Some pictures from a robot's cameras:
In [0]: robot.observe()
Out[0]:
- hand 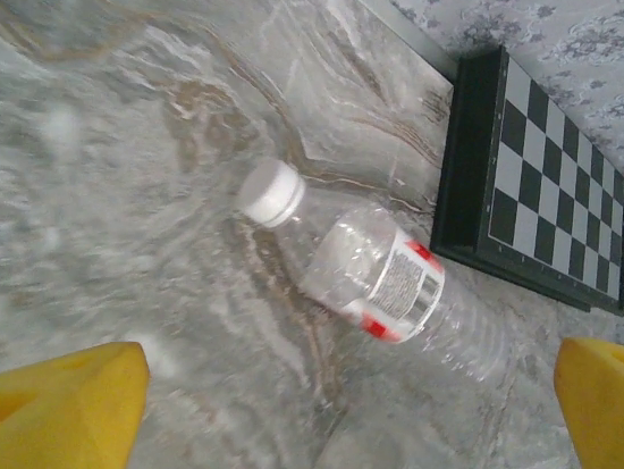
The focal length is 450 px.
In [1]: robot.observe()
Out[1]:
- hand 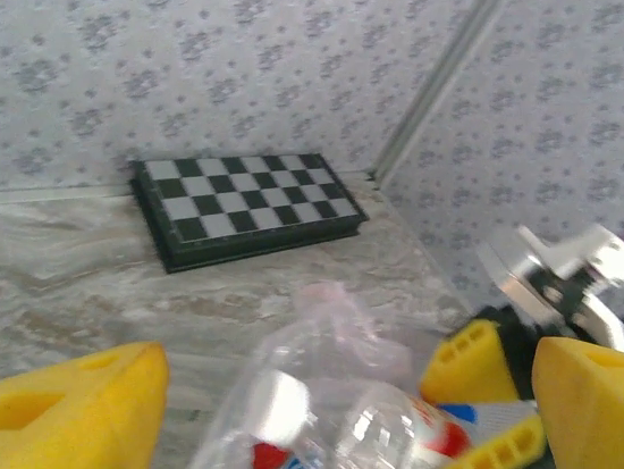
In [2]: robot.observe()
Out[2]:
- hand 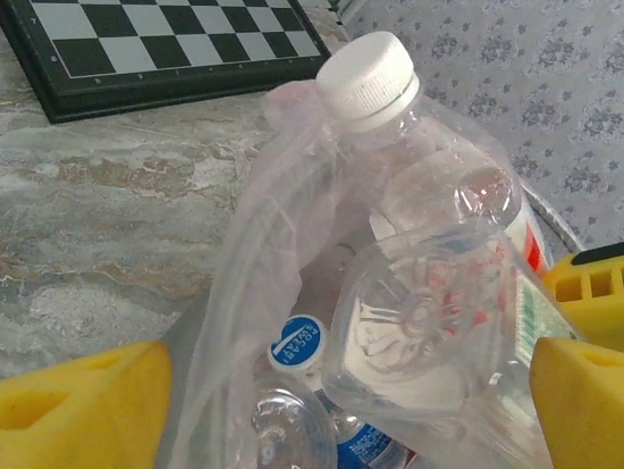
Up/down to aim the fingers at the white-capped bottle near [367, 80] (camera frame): Up.
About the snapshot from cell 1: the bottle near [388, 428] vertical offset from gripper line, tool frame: 136mm down.
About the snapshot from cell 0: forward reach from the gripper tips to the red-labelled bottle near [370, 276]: 121mm.
